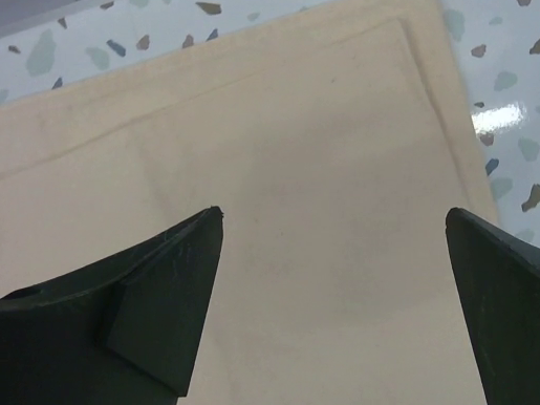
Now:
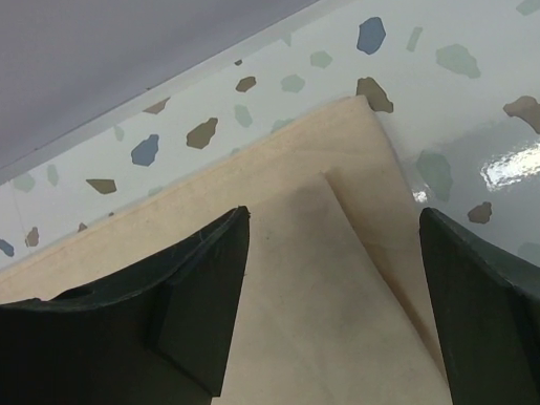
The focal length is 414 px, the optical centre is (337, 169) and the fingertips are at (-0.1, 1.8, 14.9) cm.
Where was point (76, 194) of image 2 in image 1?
[185, 12]
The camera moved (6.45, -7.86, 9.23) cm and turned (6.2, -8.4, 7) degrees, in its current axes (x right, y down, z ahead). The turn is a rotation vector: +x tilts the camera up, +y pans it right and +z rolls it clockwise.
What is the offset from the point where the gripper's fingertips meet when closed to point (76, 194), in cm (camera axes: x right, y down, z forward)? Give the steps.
In image 1: (185, 12)
Lens distortion: small
With the camera's turn undone = (185, 12) rotated by (-6.2, 8.4, -7) degrees = (240, 81)
Shift in x = 240 - 76 = 164 px
Pixels from centre = 240 - 337 = -97 px
Depth = (focal length × move right - pixels from centre × move ahead) / shift = (414 × 6.45 - (-97) × 9.23) / 164 = (2670.3 - (-895.31)) / 164 = 3565.61 / 164 = 21.7 cm
Right of the camera ≈ -13.9 cm
Down from the camera ≈ 1.3 cm
Offset = (right, down, depth) - fingertips = (-13.9, 1.3, 21.7) - (-0.1, 1.8, 14.9) = (-13.8, -0.5, 6.8) cm
Between the fingers? no
